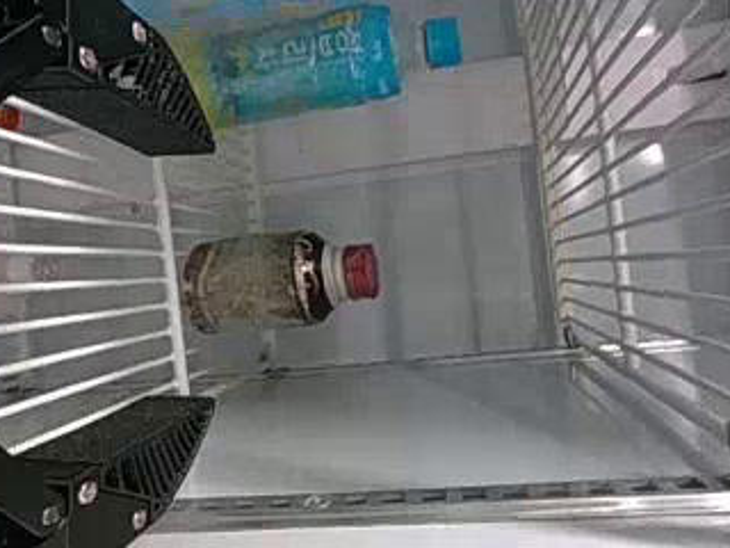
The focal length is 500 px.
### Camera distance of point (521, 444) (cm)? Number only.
22.6

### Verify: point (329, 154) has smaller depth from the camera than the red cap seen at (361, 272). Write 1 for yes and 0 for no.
0

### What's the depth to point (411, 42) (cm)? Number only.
33.4

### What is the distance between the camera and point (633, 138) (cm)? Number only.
44.3

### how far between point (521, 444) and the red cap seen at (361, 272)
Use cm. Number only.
14.8

